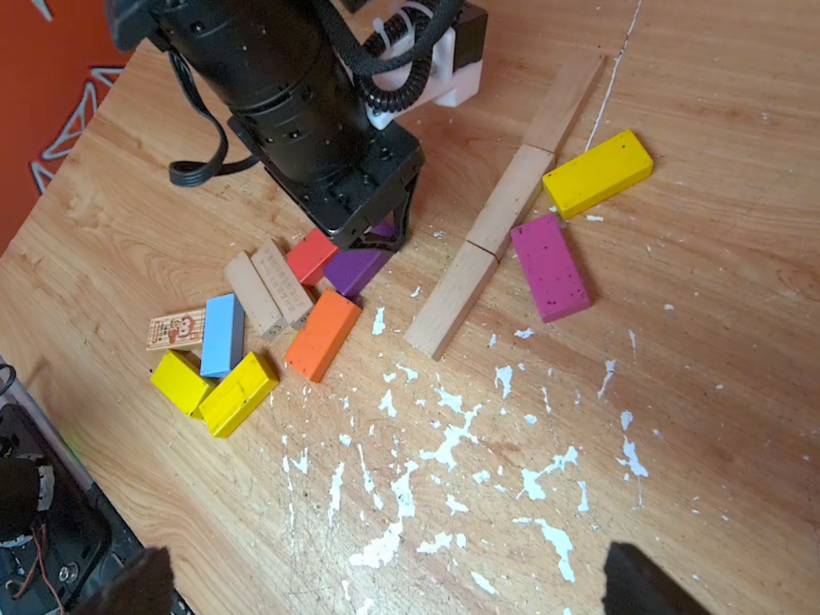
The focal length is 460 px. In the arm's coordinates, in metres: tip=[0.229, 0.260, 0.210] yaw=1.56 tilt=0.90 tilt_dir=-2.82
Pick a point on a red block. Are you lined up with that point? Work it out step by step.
Red block: pixel (310, 256)
Going straight down, the gripper lands at: (522, 529)
Gap right in the image ≈ -0.139 m
Gap up in the image ≈ 0.178 m
Image right, in the arm's axes = (cos(yaw), sin(yaw)) = (cos(1.56), sin(1.56)) = (0.011, 1.000)
Image up, in the arm's axes = (-sin(yaw), cos(yaw)) = (-1.000, 0.011)
Move = gap right · image right + gap up · image up = -0.139 · (0.011, 1.000) + 0.178 · (-1.000, 0.011) = (-0.180, -0.137) m
Goal = tip + move = (0.229, 0.260) + (-0.180, -0.137) = (0.049, 0.123) m
Distance to move = √((-0.180)² + (-0.137)²) = 0.226 m
Lined up (within 0.02 m)? 0.226 ≥ 0.02, so no
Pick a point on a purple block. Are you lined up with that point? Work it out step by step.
Purple block: pixel (354, 267)
Going straight down, the gripper lands at: (522, 529)
Gap right in the image ≈ -0.102 m
Gap up in the image ≈ 0.163 m
Image right, in the arm's axes = (cos(yaw), sin(yaw)) = (cos(1.56), sin(1.56)) = (0.011, 1.000)
Image up, in the arm's axes = (-sin(yaw), cos(yaw)) = (-1.000, 0.011)
Move = gap right · image right + gap up · image up = -0.102 · (0.011, 1.000) + 0.163 · (-1.000, 0.011) = (-0.164, -0.100) m
Goal = tip + move = (0.229, 0.260) + (-0.164, -0.100) = (0.065, 0.160) m
Distance to move = √((-0.164)² + (-0.100)²) = 0.192 m
Lined up (within 0.02 m)? 0.192 ≥ 0.02, so no
